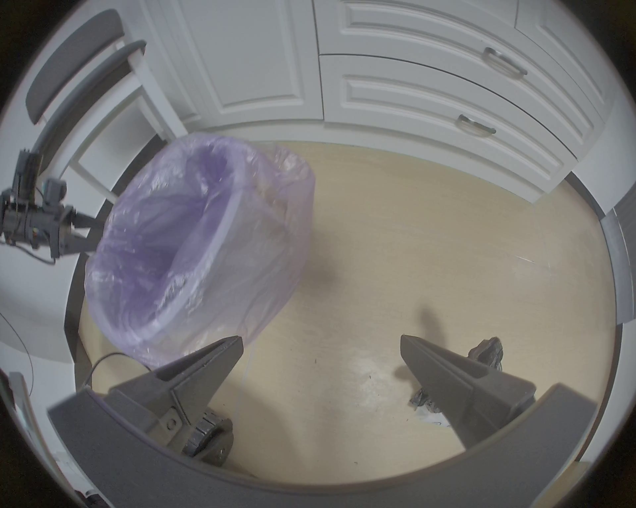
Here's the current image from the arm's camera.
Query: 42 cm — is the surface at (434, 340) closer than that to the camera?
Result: Yes.
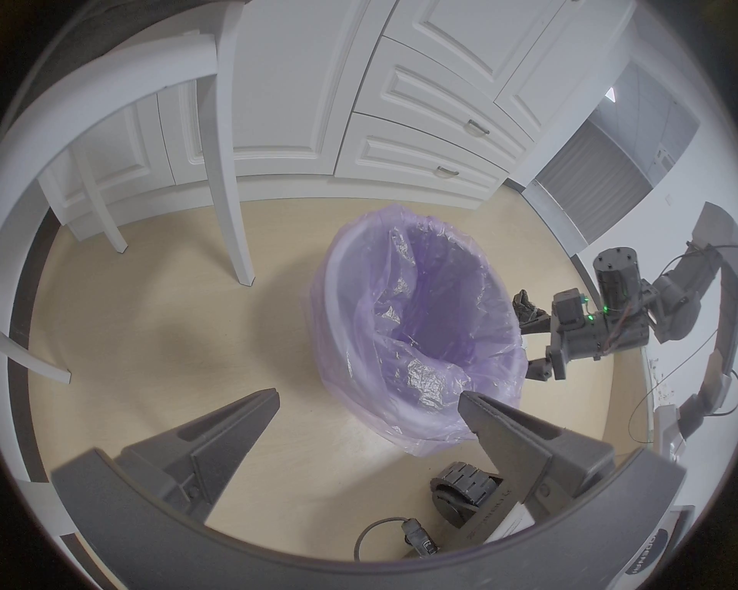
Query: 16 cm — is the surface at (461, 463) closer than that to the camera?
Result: No.
